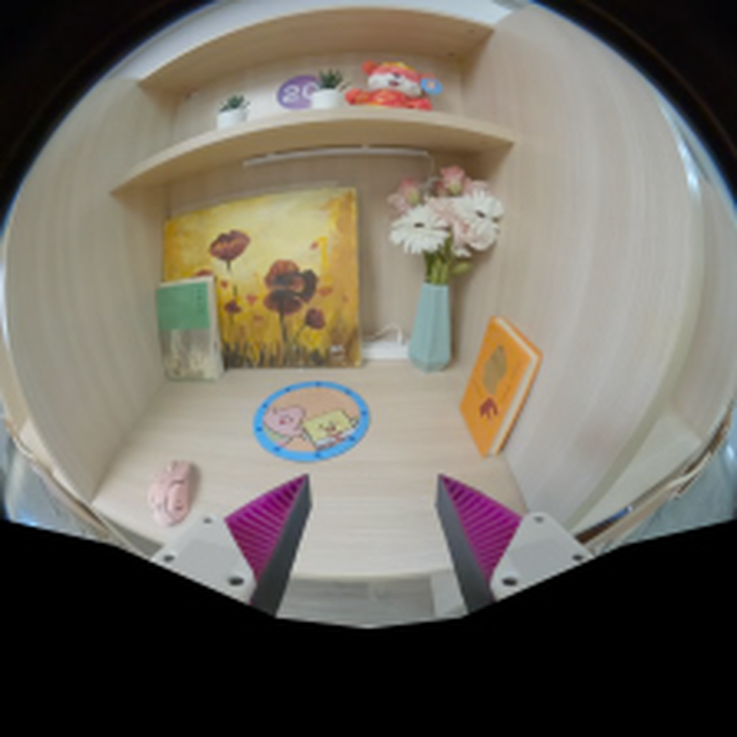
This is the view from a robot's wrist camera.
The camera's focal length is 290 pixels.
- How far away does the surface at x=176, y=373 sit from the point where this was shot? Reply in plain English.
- That's 0.606m.
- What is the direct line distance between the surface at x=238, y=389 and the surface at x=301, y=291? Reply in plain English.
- Looks like 0.256m.
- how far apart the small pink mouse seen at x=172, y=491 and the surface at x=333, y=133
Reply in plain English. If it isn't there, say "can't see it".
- Best guess: 0.628m.
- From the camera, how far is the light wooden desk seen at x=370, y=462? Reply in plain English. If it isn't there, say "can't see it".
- Maybe 0.439m.
